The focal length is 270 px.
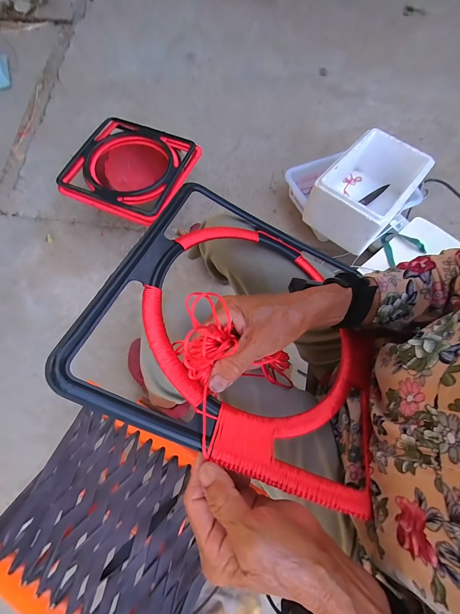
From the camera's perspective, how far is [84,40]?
1.31 m

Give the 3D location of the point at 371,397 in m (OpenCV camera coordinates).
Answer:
(0.158, 0.100, 0.295)

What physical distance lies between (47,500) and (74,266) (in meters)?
0.67

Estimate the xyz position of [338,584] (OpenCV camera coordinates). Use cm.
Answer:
(7.3, 18.8, 18.0)

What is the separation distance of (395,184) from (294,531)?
98.3 cm

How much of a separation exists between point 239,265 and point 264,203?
627 mm

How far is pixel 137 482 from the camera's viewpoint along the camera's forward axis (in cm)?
37.0

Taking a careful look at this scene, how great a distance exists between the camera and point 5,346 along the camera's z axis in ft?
2.43

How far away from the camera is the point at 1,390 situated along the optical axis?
2.331ft

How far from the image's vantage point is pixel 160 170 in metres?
0.90

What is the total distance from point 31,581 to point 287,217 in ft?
3.26

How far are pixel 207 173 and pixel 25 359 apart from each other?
796 millimetres

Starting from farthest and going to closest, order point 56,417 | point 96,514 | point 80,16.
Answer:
1. point 80,16
2. point 56,417
3. point 96,514

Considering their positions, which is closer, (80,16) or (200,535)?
(200,535)

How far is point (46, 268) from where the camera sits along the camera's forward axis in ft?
2.76

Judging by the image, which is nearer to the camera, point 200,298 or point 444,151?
point 200,298

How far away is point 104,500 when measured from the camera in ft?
1.19

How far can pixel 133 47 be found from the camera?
1.23 m

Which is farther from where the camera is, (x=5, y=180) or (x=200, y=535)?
(x=5, y=180)

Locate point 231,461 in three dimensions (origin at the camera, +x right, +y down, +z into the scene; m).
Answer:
(0.001, 0.130, 0.223)

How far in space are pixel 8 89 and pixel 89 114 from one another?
434 millimetres

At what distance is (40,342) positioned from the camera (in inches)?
29.69

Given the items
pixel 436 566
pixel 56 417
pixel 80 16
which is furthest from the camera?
pixel 80 16
